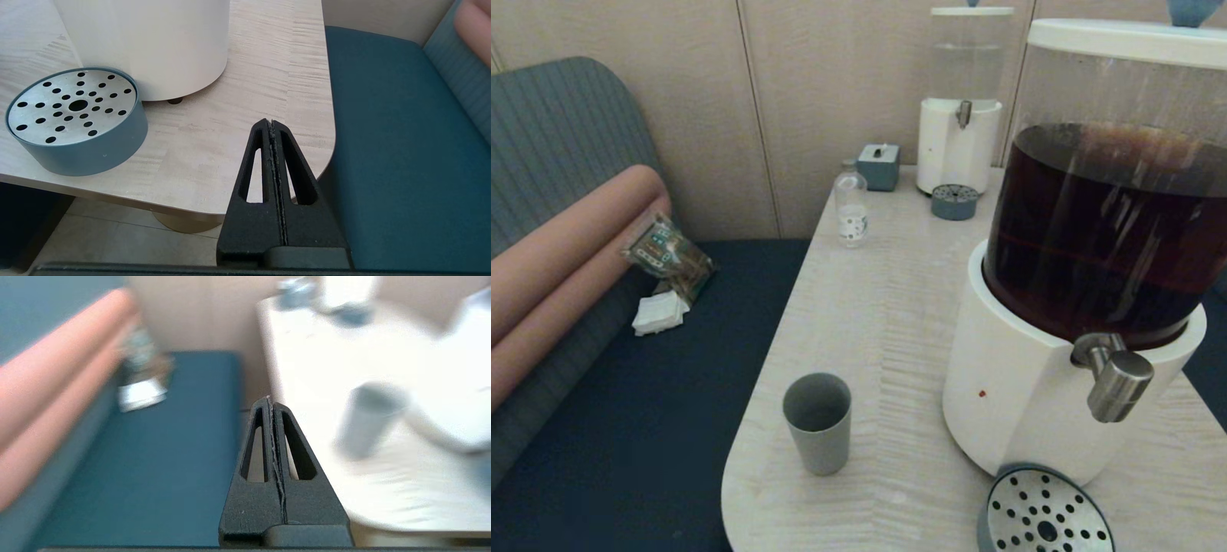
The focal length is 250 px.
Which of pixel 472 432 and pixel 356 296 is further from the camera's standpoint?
pixel 356 296

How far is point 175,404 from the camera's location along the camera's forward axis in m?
0.925

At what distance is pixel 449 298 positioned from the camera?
3.671 ft

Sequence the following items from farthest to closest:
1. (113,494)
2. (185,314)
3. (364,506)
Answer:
(185,314) > (113,494) > (364,506)

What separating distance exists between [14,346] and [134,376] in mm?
466

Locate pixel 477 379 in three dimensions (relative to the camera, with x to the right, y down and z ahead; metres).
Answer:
(0.368, -0.059, 0.395)

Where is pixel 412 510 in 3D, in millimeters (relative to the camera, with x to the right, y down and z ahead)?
(245, 136, 364)

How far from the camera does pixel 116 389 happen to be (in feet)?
3.121

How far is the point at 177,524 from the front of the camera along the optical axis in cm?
58.8

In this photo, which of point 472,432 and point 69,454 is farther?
point 69,454

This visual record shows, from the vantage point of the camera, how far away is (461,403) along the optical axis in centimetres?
42.5

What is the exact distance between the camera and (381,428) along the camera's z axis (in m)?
0.385

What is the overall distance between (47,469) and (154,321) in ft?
3.269

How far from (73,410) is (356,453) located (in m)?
0.704

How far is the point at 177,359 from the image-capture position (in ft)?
3.870

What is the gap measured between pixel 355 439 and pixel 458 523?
17.4 centimetres

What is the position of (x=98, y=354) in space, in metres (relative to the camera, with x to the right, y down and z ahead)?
(-0.482, -0.205, 0.817)

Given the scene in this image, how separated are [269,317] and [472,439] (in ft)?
2.330

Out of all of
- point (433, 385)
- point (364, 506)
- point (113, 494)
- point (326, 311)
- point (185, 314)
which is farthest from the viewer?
point (185, 314)

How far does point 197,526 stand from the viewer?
586mm

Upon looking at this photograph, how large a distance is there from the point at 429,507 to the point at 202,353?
1078mm

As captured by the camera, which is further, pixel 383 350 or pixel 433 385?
pixel 383 350

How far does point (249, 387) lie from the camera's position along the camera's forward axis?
1.666 m
